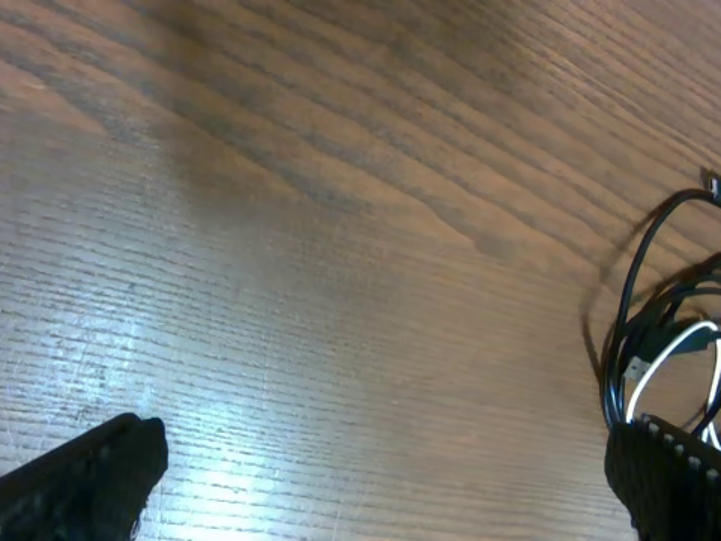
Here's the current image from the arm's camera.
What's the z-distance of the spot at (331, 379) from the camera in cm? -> 22.9 centimetres.
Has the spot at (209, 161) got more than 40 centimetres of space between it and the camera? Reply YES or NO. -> NO.
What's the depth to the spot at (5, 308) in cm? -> 18.8 centimetres.
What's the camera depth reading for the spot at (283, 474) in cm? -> 23.4 centimetres.
